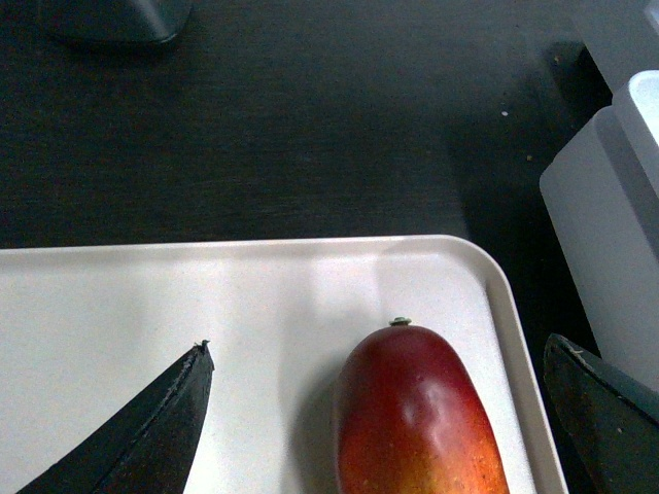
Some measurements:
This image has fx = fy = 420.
[request] the depth at point [164, 138]?
[reply] 9.9 inches
[request] the depth at point [62, 156]?
[reply] 9.4 inches
[request] the depth at point [164, 267]?
[reply] 8.3 inches
[request] the depth at point [263, 402]?
[reply] 7.3 inches
[request] the depth at point [300, 89]?
[reply] 11.0 inches
[request] the depth at point [174, 234]?
[reply] 8.7 inches
[request] What is the Euclidean distance between point [62, 156] and point [164, 138]?
[reply] 2.3 inches
